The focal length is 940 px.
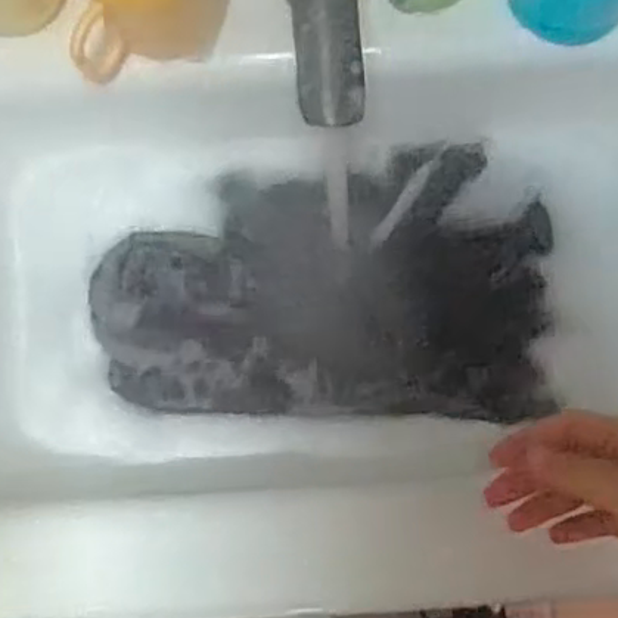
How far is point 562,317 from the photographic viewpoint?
69.8 centimetres

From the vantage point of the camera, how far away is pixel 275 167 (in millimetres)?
741

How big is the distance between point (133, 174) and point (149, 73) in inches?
3.05

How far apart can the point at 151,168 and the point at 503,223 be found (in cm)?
27.4

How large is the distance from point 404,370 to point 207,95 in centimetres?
26.0

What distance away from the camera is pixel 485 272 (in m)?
0.705

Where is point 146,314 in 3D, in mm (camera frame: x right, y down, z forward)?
(-118, 5, 692)

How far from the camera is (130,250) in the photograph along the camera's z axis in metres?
0.717

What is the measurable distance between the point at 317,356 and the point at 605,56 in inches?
12.40

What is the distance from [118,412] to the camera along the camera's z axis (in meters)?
0.690

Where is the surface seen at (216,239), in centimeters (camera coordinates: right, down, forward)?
(-7.0, -5.2, 71.9)

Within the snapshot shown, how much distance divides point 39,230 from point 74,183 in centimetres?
4.5

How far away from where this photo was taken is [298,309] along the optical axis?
693 mm

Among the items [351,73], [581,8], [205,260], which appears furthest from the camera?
[205,260]

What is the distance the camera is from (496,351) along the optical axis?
2.270 feet

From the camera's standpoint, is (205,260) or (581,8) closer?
(581,8)

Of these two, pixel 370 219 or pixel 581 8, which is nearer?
pixel 581 8

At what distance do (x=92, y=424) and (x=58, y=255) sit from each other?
0.134 metres

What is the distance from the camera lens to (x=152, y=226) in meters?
0.726

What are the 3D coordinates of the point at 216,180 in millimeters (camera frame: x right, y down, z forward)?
(-72, -100, 742)

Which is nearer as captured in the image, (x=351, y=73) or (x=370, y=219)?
(x=351, y=73)

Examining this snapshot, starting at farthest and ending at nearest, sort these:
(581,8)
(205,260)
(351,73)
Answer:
(205,260)
(581,8)
(351,73)

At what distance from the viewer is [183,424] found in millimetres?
680
